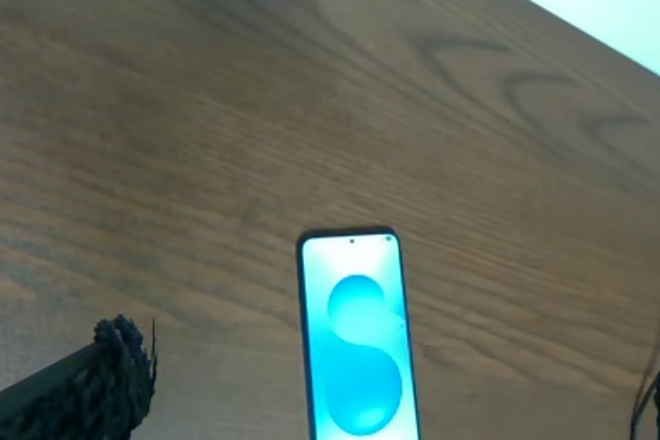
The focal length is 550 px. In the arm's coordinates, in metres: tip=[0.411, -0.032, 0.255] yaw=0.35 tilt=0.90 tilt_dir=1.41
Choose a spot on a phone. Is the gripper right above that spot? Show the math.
Phone: pixel (357, 338)
Spot straight below the gripper: (155, 350)
Offset right in the picture ≈ 0.122 m
Offset up in the picture ≈ 0.009 m
Picture right, in the arm's axes = (cos(yaw), sin(yaw)) = (cos(0.35), sin(0.35)) = (0.939, 0.343)
Picture up, in the arm's axes = (-sin(yaw), cos(yaw)) = (-0.343, 0.939)
Move = offset right × picture right + offset up × picture up = 0.122 × (0.939, 0.343) + 0.009 × (-0.343, 0.939) = (0.111, 0.050) m
Target = tip + move = (0.411, -0.032) + (0.111, 0.050) = (0.522, 0.018) m
Length of the move = √(0.111² + 0.050²) = 0.122 m
Lined up (within 0.02 m)? 0.122 ≥ 0.02, so no
